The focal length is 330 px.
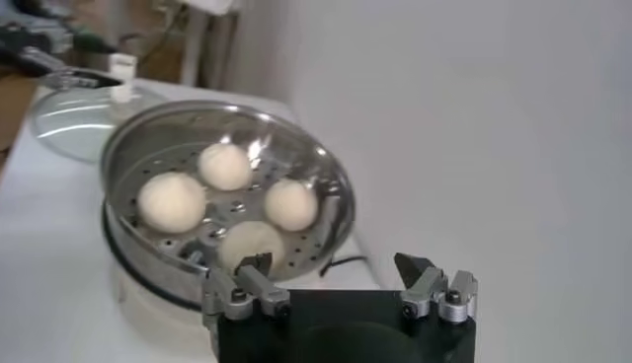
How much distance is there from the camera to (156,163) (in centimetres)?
40.8

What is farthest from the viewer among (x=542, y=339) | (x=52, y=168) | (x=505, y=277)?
(x=52, y=168)

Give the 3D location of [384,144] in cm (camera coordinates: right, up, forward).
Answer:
(13.7, 8.6, 69.0)

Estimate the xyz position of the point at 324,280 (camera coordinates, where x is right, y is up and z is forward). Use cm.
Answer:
(0.8, -16.1, 55.4)

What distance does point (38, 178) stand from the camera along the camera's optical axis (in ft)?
1.727

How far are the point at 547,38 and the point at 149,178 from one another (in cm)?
50.6

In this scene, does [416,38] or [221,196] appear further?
[416,38]

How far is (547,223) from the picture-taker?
389 millimetres

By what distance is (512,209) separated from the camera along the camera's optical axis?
431mm

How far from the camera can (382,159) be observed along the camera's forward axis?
694 mm

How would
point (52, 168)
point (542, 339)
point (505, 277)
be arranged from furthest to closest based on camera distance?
point (52, 168)
point (505, 277)
point (542, 339)

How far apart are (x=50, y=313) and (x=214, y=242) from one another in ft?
0.775

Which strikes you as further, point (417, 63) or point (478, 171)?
point (417, 63)

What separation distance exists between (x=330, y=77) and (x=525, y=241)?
680 millimetres

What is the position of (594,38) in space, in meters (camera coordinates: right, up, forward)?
(0.295, 0.157, 0.349)

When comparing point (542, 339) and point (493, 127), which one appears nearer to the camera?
point (542, 339)

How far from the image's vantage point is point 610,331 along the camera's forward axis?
329 millimetres

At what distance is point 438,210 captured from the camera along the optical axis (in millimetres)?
546

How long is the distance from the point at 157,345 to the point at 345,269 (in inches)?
12.11

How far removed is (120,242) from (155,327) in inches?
6.95

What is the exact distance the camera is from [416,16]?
60.8 centimetres

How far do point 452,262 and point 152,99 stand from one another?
0.678 meters

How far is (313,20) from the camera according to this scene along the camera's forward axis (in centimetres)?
105.1
